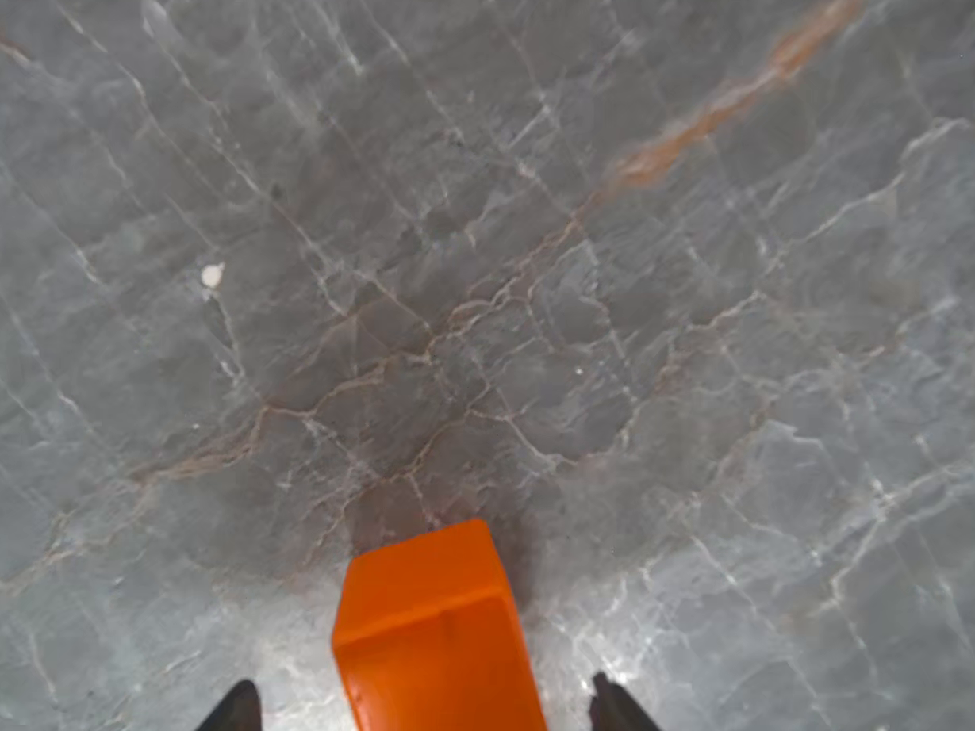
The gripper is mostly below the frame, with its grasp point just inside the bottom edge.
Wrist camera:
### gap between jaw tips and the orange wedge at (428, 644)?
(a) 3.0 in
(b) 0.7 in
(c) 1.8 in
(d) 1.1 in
(b) 0.7 in

